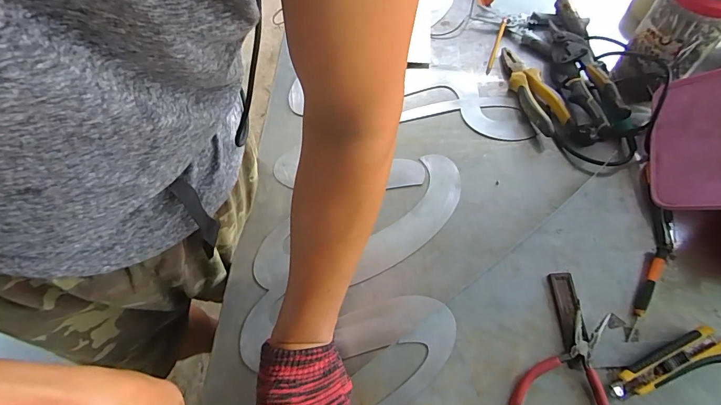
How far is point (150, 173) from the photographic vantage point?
1.025 ft

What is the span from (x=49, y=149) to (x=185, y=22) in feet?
0.362

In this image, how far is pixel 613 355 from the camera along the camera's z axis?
17.60 inches

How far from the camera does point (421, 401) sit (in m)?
0.448

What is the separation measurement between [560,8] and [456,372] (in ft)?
2.052

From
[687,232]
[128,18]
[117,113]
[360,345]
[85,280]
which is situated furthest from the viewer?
[687,232]

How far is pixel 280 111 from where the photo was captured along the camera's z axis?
64.9 cm

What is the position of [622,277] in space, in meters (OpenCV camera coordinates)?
(0.344, 0.098, 0.485)

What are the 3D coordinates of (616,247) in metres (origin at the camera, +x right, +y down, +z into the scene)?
(0.345, 0.061, 0.497)

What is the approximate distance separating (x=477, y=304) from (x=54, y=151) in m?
0.443

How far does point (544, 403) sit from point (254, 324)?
0.362m

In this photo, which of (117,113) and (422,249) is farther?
(422,249)

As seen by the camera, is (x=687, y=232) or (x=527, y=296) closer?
(x=527, y=296)

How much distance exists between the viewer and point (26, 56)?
18.1 centimetres

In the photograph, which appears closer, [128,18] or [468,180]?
[128,18]

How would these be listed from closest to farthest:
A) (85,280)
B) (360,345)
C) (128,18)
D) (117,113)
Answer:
(128,18)
(117,113)
(85,280)
(360,345)

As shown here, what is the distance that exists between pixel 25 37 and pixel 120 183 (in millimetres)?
130

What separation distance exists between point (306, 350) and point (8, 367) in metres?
0.237

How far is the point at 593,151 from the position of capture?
0.565 m

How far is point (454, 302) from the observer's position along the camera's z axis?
489 mm

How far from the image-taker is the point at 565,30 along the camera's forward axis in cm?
63.0

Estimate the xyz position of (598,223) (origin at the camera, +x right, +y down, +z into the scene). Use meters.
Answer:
(0.331, 0.029, 0.515)

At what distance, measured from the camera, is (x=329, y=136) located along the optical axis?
287 millimetres
